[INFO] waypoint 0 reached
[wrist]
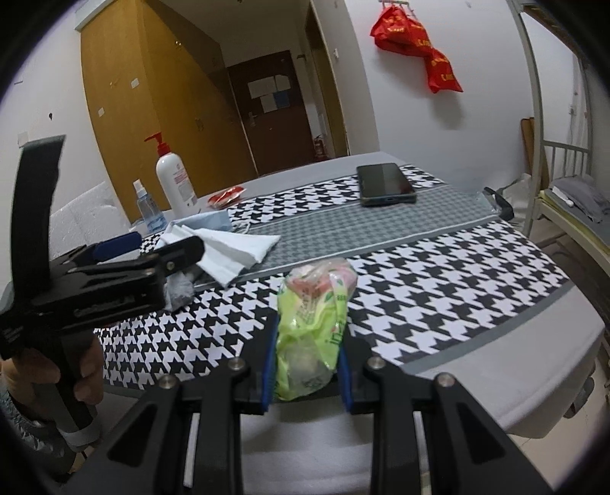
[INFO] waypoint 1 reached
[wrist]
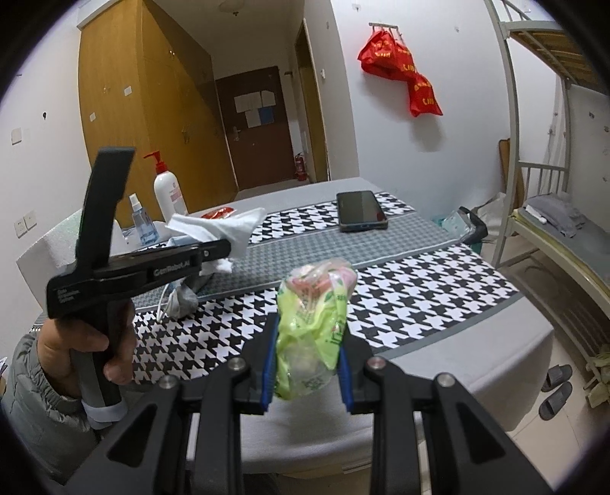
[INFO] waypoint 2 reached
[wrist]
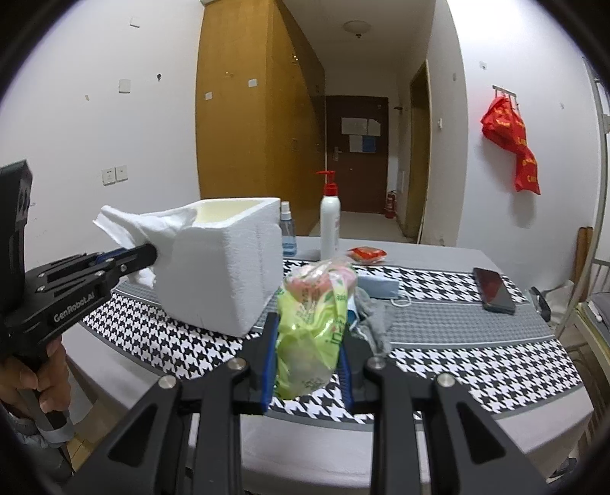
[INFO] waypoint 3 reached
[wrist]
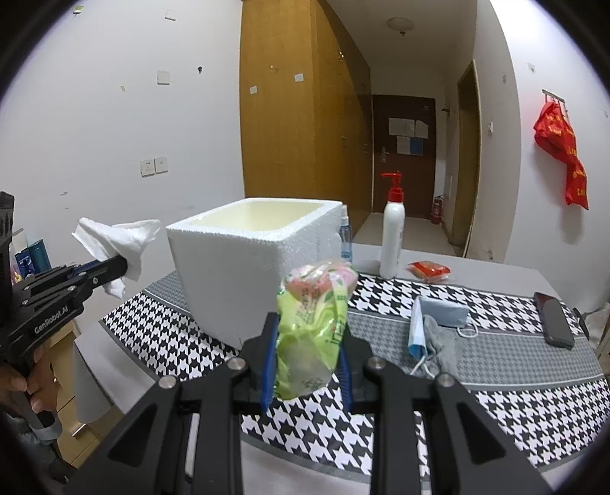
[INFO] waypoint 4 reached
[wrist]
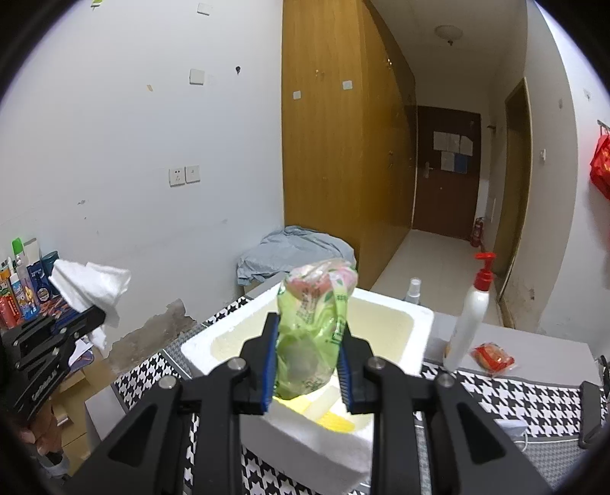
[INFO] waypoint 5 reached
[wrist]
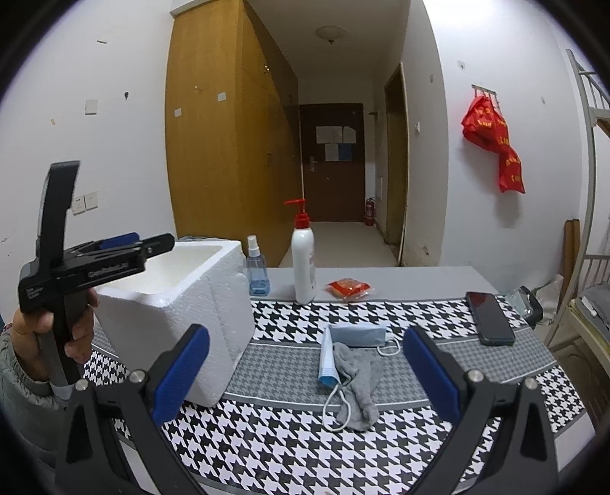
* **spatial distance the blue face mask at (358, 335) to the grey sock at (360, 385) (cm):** 9.5
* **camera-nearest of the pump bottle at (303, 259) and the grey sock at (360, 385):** grey sock
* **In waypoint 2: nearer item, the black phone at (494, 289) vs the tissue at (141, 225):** tissue
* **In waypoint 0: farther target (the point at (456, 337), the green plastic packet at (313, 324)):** point at (456, 337)
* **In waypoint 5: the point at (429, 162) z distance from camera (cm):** 136.5
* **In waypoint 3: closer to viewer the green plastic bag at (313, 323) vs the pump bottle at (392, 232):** green plastic bag
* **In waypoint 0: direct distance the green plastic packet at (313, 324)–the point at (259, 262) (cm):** 14.5
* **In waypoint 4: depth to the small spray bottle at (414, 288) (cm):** 33.8
